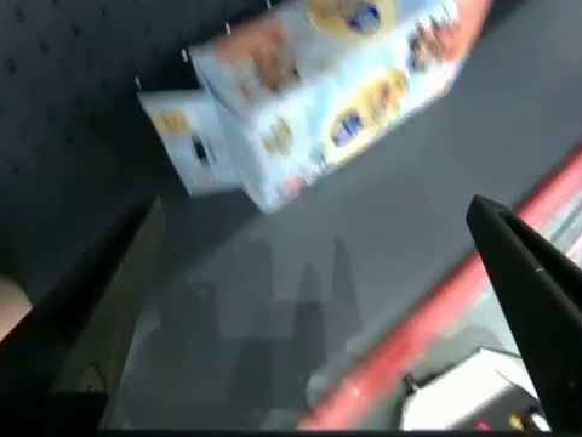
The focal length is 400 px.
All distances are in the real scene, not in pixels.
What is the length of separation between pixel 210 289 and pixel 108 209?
4.54 inches

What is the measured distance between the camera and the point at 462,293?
0.29 meters

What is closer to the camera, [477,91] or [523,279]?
[523,279]

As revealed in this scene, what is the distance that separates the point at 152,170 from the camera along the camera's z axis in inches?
13.50

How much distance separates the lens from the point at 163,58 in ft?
1.17

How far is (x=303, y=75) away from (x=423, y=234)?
148 millimetres

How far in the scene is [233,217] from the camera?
0.32 metres

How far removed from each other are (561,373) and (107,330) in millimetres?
97

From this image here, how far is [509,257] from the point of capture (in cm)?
10.3

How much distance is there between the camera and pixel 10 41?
272 millimetres

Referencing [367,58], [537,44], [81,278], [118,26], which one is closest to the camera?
[81,278]

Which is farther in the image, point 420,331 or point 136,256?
point 420,331

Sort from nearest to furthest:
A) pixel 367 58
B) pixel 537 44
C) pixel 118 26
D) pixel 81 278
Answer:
pixel 81 278 < pixel 367 58 < pixel 118 26 < pixel 537 44

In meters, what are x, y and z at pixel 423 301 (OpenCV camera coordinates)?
(0.092, 0.058, 0.280)

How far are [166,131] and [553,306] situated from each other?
0.779 feet

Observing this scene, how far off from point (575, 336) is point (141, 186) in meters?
0.32

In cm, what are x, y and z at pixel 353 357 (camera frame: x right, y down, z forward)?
(4.1, 9.2, 26.5)

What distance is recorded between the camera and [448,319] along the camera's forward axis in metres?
0.29

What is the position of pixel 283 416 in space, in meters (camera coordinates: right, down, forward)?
(-0.005, 0.126, 0.251)

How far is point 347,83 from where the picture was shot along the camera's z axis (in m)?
0.24

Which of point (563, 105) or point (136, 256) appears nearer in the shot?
point (136, 256)

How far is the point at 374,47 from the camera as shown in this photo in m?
0.25

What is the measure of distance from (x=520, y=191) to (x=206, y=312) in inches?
10.11
